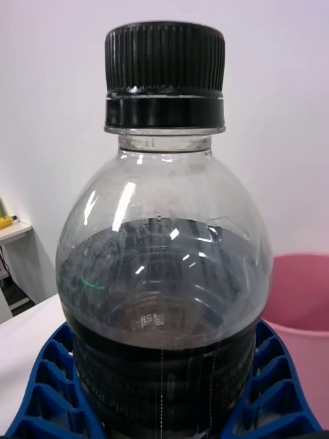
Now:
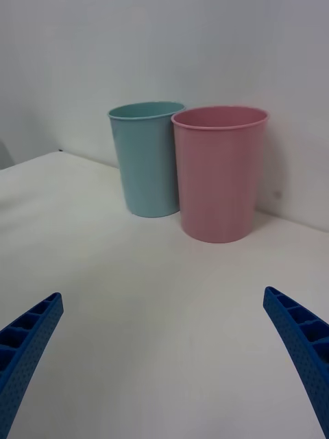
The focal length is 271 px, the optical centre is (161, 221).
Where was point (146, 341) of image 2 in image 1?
out of view
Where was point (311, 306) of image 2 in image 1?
out of view
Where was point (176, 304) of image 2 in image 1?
out of view
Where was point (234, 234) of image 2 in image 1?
out of view
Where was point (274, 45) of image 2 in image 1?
out of view
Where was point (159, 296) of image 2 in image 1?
out of view
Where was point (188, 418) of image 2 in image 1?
out of view
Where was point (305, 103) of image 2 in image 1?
out of view
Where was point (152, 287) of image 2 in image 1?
out of view
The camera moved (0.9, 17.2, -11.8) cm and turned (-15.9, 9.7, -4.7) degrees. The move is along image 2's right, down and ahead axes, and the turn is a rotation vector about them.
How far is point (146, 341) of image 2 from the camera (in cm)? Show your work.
In image 1: out of view, so can't triangulate
Estimated depth ≈ 36.4 cm
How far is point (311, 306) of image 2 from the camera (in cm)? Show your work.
In image 1: out of view, so can't triangulate
Estimated depth ≈ 38.8 cm
